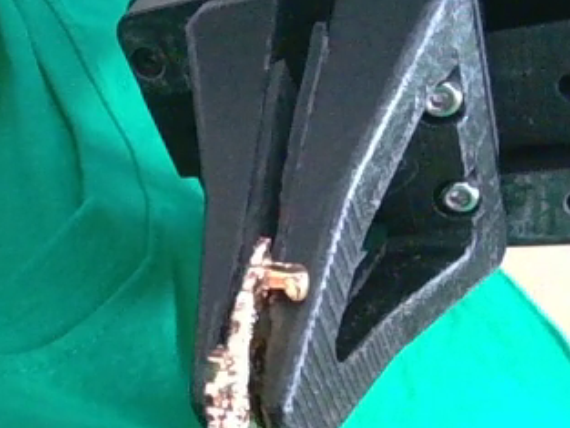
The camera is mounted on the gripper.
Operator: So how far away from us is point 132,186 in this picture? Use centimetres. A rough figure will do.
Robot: Around 22 centimetres
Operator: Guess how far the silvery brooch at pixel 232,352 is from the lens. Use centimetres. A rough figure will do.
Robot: Around 9 centimetres
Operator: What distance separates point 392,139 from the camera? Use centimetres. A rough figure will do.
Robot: Around 11 centimetres
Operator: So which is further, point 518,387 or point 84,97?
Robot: Point 518,387
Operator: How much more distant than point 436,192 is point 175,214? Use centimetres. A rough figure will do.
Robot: Around 9 centimetres
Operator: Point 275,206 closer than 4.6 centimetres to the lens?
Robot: No
